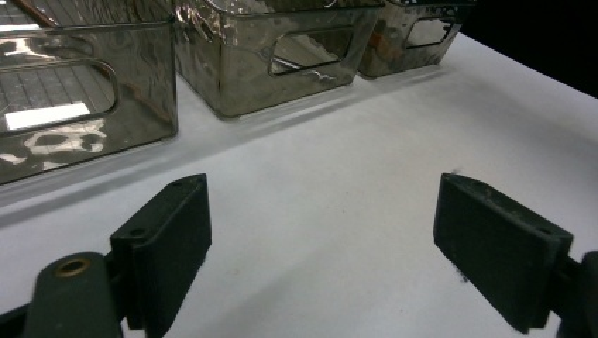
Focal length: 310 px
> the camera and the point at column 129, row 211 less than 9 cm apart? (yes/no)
no
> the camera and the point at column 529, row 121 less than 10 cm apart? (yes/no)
no
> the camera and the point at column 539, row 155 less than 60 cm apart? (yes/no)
yes
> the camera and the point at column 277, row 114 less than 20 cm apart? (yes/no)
no
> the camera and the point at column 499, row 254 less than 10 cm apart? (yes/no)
yes
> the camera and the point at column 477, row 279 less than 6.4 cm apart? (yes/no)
no
